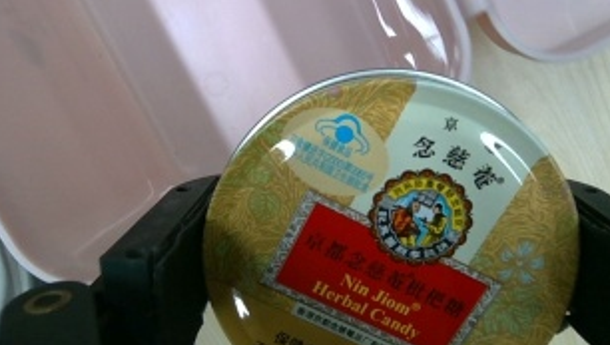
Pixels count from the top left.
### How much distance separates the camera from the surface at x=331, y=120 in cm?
6.5

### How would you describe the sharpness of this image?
Slightly soft and grainy

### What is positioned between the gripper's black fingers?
A round, gold-patterned tin of Nin Jiom Herbal Candy is between the fingers.

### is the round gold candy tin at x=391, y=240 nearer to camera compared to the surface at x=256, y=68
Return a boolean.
true

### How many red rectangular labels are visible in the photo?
There is one red rectangular label.

